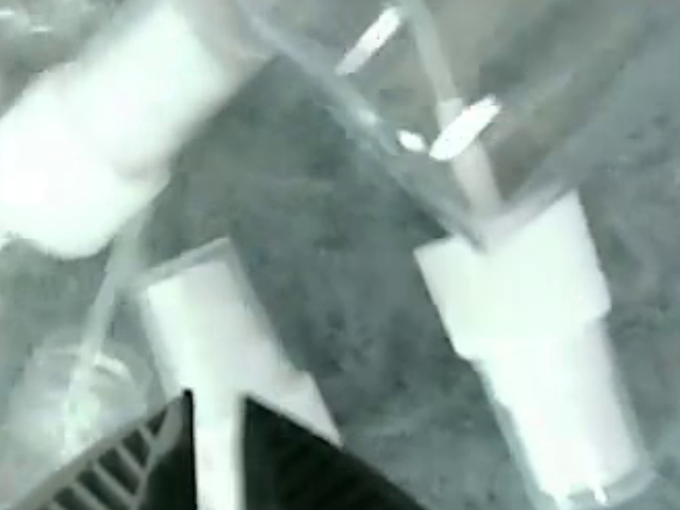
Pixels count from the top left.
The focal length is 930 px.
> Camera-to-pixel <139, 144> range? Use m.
The depth is 0.126 m.
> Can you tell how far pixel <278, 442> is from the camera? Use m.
Roughly 0.120 m from the viewpoint.
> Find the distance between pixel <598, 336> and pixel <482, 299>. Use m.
approx 0.016 m
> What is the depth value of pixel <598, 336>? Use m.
I'd estimate 0.125 m.
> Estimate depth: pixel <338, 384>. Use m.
Estimated at 0.141 m.
